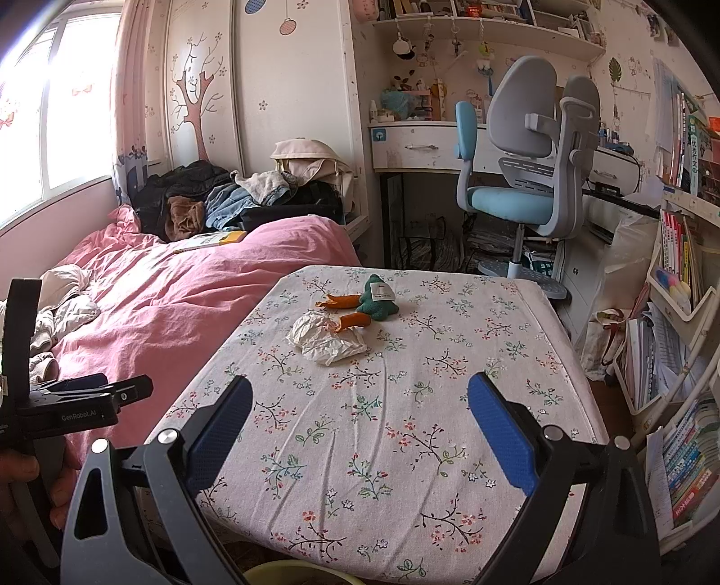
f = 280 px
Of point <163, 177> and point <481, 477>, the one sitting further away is point <163, 177>.
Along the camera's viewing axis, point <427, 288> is 0.481 metres out.
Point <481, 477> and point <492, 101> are 0.793 metres apart.
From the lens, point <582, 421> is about 0.204 metres away.
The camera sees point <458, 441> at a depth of 0.226 metres.
